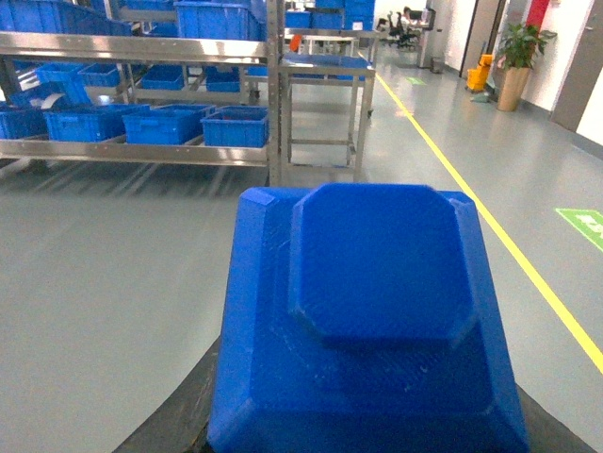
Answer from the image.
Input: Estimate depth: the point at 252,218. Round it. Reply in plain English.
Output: The camera is separated from the point at 252,218 by 7 centimetres.
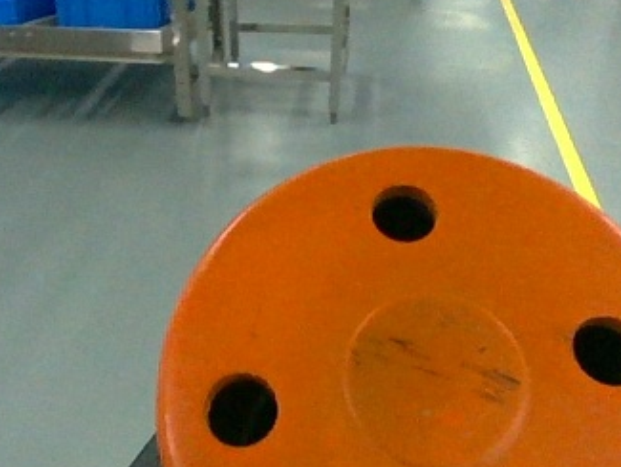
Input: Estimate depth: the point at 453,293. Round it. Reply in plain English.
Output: The camera is separated from the point at 453,293 by 7 centimetres.
